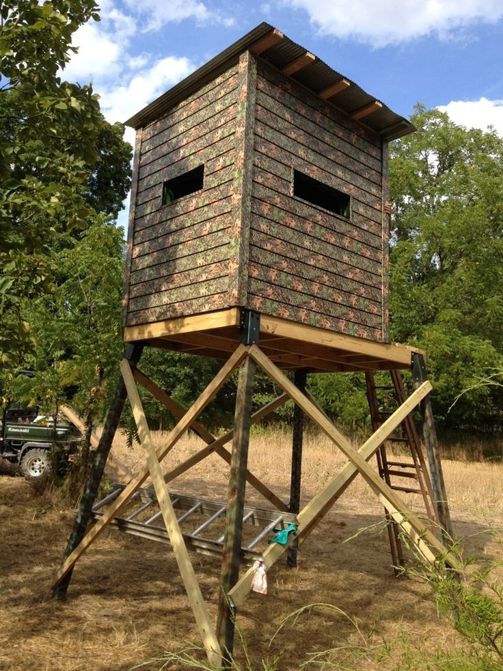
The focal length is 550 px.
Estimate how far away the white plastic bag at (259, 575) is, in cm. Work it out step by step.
Endpoints: (260, 560), (258, 593)
Actual size ≈ 29.1 cm
Size in the image = √((260 − 258)² + (593 − 560)²) = 33 px
Distance = focal length × actual size ÷ size in the image = 550 × 29.1 ÷ 33 = 485.0 cm
